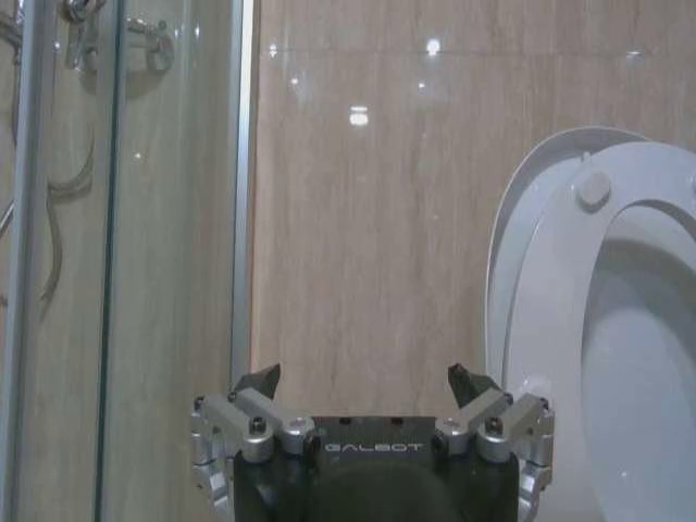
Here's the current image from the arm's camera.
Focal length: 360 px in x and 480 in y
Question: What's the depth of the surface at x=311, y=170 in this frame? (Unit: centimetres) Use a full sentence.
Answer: From the viewpoint of this photo, the surface at x=311, y=170 is 74.0 cm away.

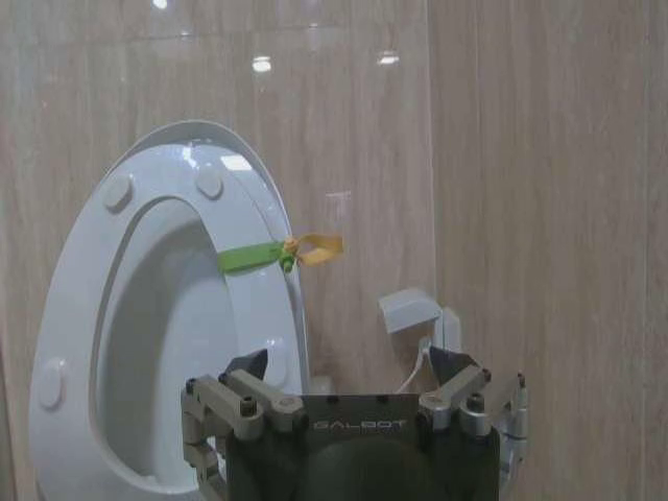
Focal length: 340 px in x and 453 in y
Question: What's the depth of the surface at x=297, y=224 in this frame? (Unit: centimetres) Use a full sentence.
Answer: From the viewpoint of this photo, the surface at x=297, y=224 is 74.6 cm away.

